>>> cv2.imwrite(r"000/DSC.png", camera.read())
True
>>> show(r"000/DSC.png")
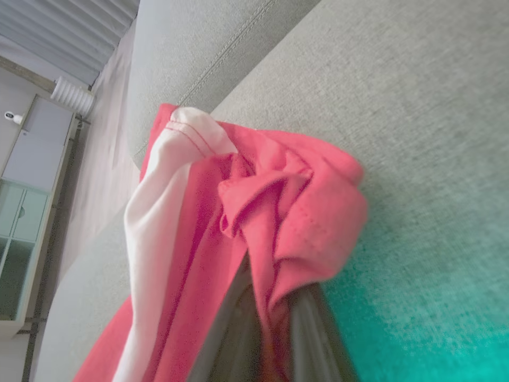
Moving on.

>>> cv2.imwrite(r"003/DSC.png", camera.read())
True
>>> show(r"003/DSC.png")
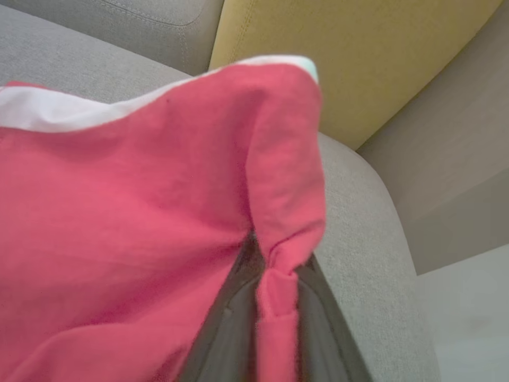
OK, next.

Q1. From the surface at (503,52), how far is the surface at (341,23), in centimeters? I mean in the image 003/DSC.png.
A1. 21.2 centimetres.

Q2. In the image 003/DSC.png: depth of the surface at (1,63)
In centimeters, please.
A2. 21.2 centimetres.

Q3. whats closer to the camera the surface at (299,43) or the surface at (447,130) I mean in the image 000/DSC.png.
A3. The surface at (447,130).

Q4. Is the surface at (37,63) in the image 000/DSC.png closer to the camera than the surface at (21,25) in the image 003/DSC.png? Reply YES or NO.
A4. NO.

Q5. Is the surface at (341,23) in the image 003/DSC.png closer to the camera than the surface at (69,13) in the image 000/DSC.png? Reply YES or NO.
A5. YES.

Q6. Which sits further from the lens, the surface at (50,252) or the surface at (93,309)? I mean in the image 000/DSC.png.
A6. The surface at (50,252).

